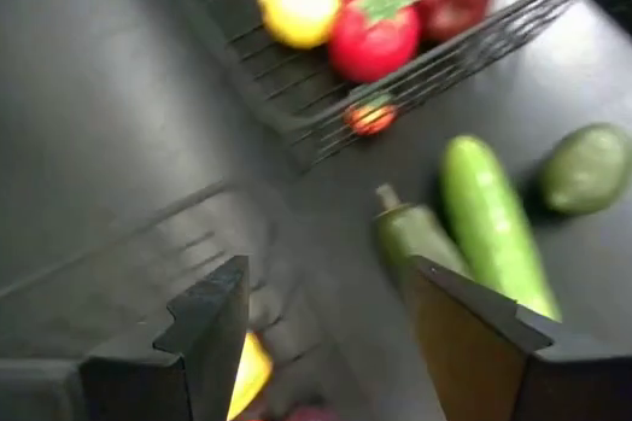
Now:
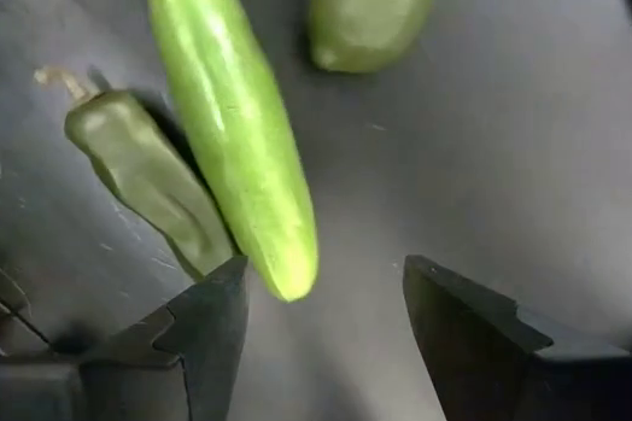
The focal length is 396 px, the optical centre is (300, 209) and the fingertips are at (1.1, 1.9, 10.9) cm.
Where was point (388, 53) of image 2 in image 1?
[602, 201]
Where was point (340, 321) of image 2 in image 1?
out of view
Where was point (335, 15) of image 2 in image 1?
[568, 174]
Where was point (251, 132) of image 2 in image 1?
[513, 235]
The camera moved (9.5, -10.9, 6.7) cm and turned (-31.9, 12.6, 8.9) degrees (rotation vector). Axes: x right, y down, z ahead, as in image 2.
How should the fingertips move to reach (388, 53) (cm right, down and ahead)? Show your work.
Match in image 1: (602, 201)
Lens distortion: small
With the camera's turn undone = (602, 201) rotated by (31.9, -12.6, -8.9) degrees = (505, -77)
Disparity in y = -77 − 53 = -130 px
Pixels from centre = -77 − 209 = -286 px
Depth = (focal length × move down − pixels from centre × move ahead) / disparity = (396 × (-10.9) − (-286) × 6.7) / (-130) = (-4316.4 − (-1916.2)) / (-130) = -2400.2 / (-130) = 18.5 cm
Right of the camera = (x − centre x) × depth / focal length = (388 − 300) × 18.5 / 396 = 4.1 cm
Down from the camera = (y − centre y) × depth / focal length = (53 − 209) × 18.5 / 396 = -7.3 cm
From the fingertips = (right, down, depth) − fingertips = (4.1, -7.3, 18.5) − (1.1, 1.9, 10.9) = (3.0, -9.2, 7.6) cm
Would closing now pinch that exact spot? no
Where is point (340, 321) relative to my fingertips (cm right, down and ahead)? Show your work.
Match in image 1: out of view, so can't triangulate
Depth ≈ 25.4 cm
Right of the camera = (x − centre x) × depth / focal length = (340 − 300) × 25.4 / 396 = 2.6 cm
Down from the camera = (y − centre y) × depth / focal length = (321 − 209) × 25.4 / 396 = 7.2 cm
From the fingertips = (right, down, depth) − fingertips = (2.6, 7.2, 25.4) − (1.1, 1.9, 10.9) = (1.5, 5.3, 14.5) cm
Would closing now pinch that exact spot? no
